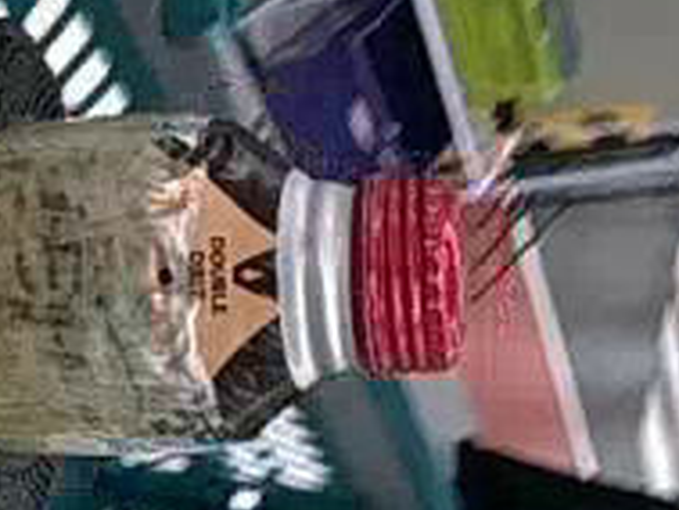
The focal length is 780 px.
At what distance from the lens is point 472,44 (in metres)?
1.705

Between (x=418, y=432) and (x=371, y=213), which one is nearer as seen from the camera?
(x=371, y=213)

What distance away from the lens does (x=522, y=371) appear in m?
3.142

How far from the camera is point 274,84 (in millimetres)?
1702

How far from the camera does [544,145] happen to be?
6.722 ft

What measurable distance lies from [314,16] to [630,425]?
2408 mm

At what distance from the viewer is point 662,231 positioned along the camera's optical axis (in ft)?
10.088

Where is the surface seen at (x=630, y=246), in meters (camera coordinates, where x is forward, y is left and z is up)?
(3.101, -1.160, 0.033)

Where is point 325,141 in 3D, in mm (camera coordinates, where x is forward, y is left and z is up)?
(1726, 31, 247)

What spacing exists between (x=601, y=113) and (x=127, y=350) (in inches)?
80.27

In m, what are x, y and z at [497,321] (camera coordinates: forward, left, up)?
(3.092, -0.630, -0.267)

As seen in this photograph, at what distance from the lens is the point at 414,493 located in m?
0.353

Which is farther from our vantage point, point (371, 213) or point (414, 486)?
point (414, 486)

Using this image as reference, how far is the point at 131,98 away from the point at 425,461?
0.200 m

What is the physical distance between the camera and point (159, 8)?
25.7 cm

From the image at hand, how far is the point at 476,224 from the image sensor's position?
2.984 meters

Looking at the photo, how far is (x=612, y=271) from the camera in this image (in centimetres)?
314.6

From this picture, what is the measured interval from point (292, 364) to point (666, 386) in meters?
3.514

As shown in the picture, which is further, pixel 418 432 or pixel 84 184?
pixel 418 432

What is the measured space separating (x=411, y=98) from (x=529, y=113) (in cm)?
42.6

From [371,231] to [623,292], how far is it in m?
3.252
